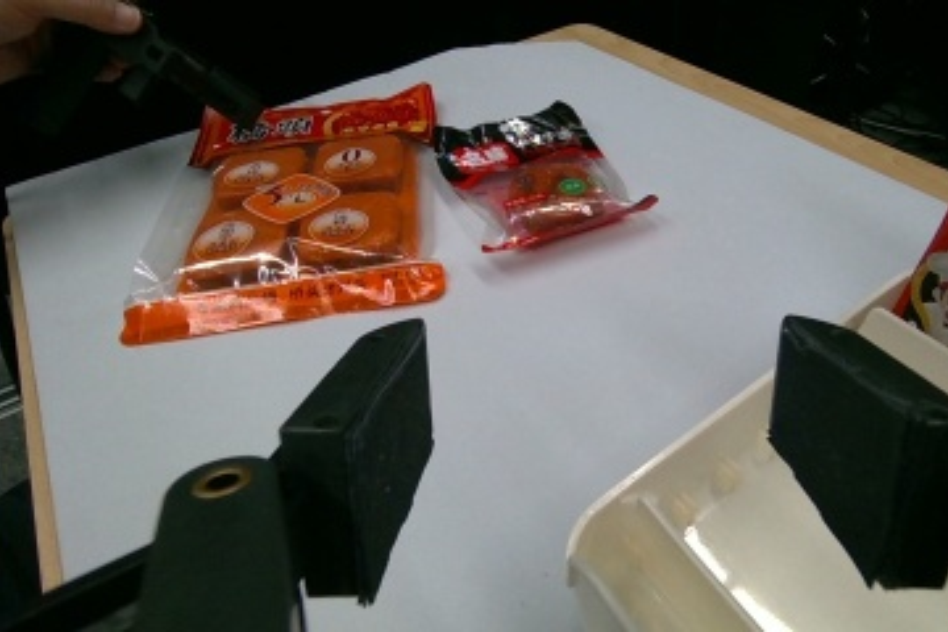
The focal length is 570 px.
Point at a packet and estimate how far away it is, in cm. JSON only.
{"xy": [285, 243], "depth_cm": 34.2}
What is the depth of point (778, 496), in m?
0.24
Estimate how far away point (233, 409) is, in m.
0.28
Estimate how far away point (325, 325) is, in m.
0.32
